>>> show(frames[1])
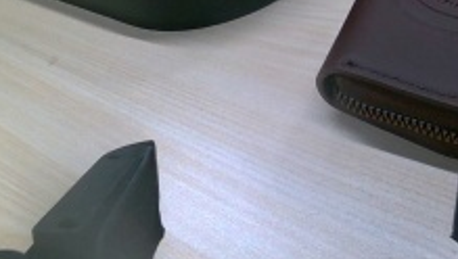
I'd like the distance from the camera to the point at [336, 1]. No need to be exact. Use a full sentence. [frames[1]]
From where the picture was taken, the point at [336, 1] is about 20 centimetres away.
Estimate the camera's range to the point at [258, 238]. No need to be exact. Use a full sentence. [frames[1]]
Along the camera's viewing axis, the point at [258, 238] is 15 centimetres out.
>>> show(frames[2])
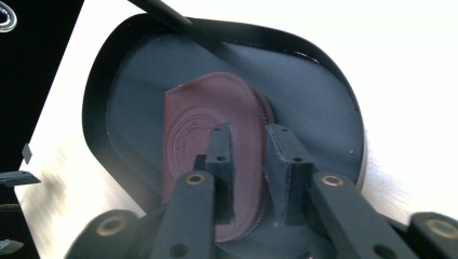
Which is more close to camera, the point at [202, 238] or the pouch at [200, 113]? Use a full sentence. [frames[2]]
Out of the point at [202, 238] and the pouch at [200, 113], closest to the camera is the point at [202, 238].
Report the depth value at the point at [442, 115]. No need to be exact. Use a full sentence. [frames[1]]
The range from the camera to the point at [442, 115] is 13 centimetres.
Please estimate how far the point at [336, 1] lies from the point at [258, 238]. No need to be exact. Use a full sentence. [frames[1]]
The point at [336, 1] and the point at [258, 238] sit about 12 centimetres from each other.
